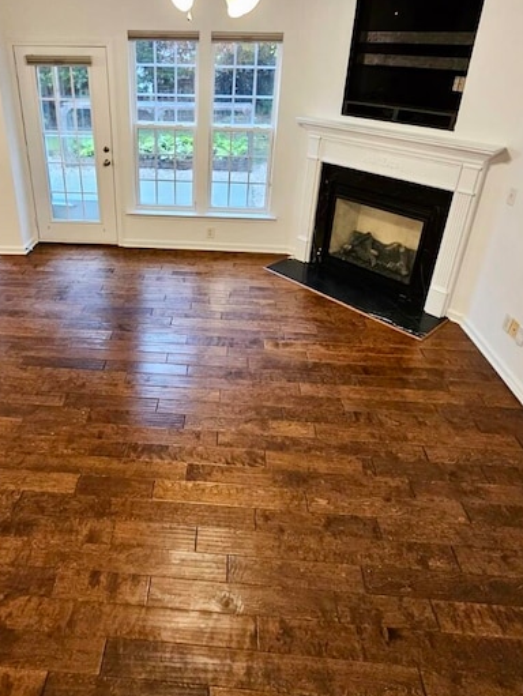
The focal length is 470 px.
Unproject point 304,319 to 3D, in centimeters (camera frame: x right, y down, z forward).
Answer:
(31, -26, 373)

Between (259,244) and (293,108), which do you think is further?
(259,244)

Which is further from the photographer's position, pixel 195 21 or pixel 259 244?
pixel 259 244

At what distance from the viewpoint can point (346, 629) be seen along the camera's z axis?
6.61 feet

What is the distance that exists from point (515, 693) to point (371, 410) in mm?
1317

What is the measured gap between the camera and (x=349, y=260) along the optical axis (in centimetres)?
439

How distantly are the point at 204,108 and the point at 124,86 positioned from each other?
2.44 ft

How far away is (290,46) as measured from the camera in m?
3.63

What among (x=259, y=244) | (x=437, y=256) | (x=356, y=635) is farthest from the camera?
(x=259, y=244)

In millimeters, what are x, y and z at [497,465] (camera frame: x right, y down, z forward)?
(1177, 549, 2759)

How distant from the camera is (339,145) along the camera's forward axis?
3841 mm

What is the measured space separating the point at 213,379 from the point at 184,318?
2.40 ft

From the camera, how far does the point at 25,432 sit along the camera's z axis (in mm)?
2532

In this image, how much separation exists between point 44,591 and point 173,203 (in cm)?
346

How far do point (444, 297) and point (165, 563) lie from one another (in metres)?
2.83

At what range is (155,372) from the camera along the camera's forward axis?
3.04 metres

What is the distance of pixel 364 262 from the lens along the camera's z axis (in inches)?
170

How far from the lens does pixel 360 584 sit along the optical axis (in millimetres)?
2154

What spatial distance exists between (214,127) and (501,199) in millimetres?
2367

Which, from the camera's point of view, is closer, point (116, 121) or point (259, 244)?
point (116, 121)

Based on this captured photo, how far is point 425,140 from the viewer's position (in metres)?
3.36

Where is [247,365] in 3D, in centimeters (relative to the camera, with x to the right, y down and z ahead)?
(-11, 8, 319)

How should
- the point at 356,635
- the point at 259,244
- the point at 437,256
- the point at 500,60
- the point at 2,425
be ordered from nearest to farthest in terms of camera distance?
the point at 356,635
the point at 2,425
the point at 500,60
the point at 437,256
the point at 259,244
